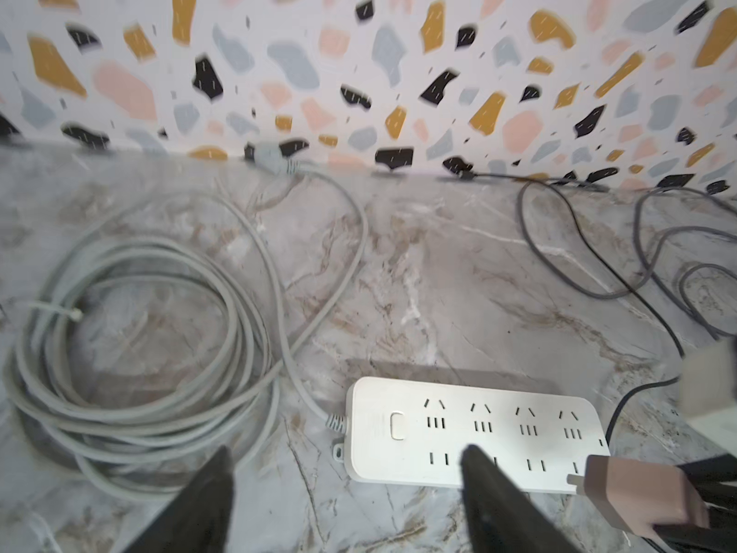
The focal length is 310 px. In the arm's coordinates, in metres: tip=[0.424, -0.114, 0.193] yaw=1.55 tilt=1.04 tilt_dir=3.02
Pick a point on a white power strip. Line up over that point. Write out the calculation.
White power strip: at (413, 423)
Spot straight below the gripper: (308, 483)
Error right in the picture ~ 0.083 m
Error up in the picture ~ 0.040 m
Picture right, in the arm's axes = (cos(yaw), sin(yaw)) = (cos(1.55), sin(1.55)) = (0.021, 1.000)
Picture up, in the arm's axes = (-sin(yaw), cos(yaw)) = (-1.000, 0.021)
Move = error right * picture right + error up * picture up = 0.083 * (0.021, 1.000) + 0.040 * (-1.000, 0.021) = (-0.038, 0.084) m
Target = tip + move = (0.424, -0.114) + (-0.038, 0.084) = (0.386, -0.030) m
Length of the move = sqrt((-0.038)**2 + 0.084**2) = 0.092 m
Already lined up (within 0.02 m)? 0.092 >= 0.02, so no
